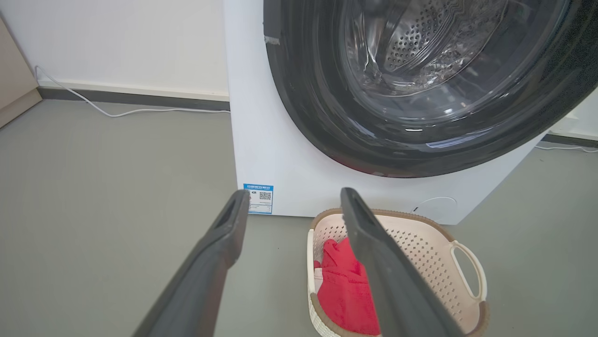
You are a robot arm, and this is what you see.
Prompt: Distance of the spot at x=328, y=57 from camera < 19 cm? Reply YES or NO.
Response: NO

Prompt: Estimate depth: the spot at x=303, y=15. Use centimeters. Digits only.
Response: 28.1

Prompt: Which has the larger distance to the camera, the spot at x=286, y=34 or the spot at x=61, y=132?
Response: spot at x=61, y=132

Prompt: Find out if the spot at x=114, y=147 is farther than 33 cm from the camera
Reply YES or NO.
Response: YES

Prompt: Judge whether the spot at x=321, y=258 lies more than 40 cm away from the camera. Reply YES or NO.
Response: YES

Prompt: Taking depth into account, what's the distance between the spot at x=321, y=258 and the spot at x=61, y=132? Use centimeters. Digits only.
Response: 105.7

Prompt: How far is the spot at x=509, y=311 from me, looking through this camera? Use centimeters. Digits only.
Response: 48.3

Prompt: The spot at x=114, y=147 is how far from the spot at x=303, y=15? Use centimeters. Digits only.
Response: 84.5

